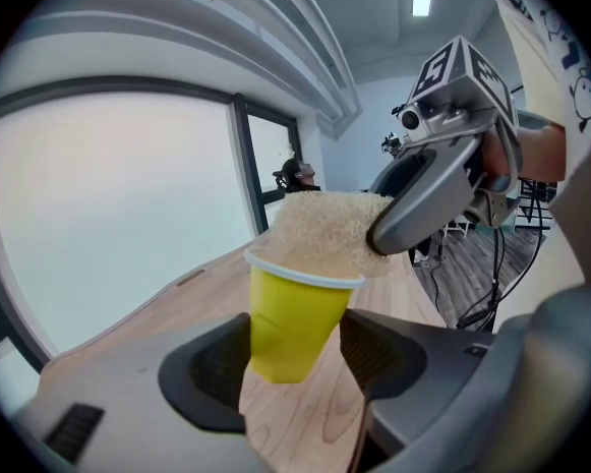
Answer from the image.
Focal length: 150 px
> Need depth of the yellow cup at (294, 317) from the camera.
A: 3.3 cm B: 34.4 cm C: 7.2 cm D: 15.7 cm
C
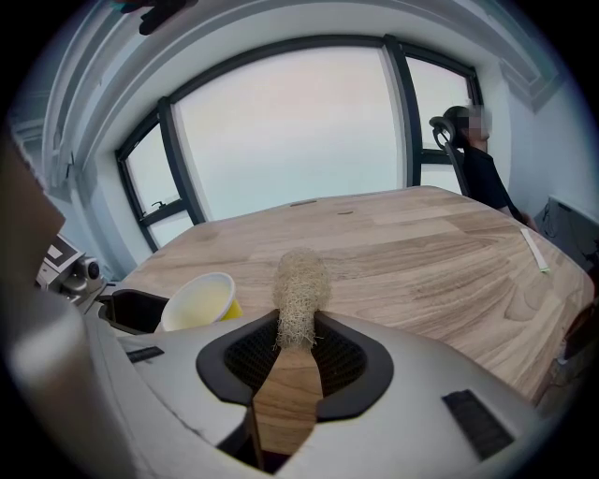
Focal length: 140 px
> Need depth of the cup at (200, 300) from the camera.
A: 11.9 cm B: 5.9 cm
A
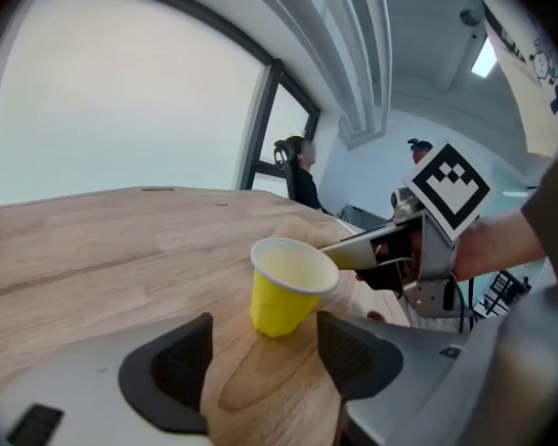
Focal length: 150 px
> Need depth of pixel (249, 138) from the camera.
A: 109.0 cm B: 431.0 cm C: 172.3 cm D: 272.5 cm
A
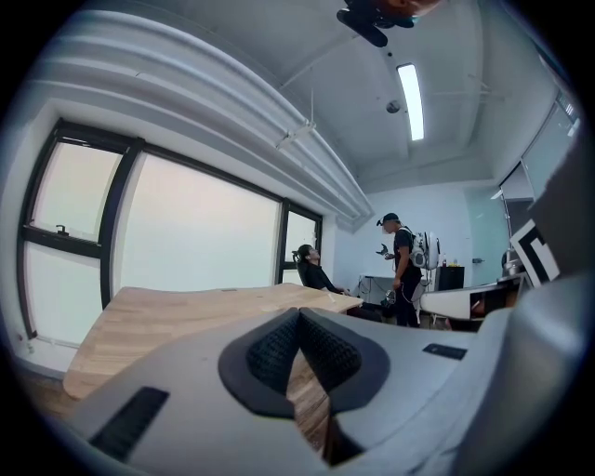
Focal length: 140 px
> Need depth of pixel (403, 184) from the camera.
A: 240.9 cm B: 91.2 cm C: 148.2 cm
A
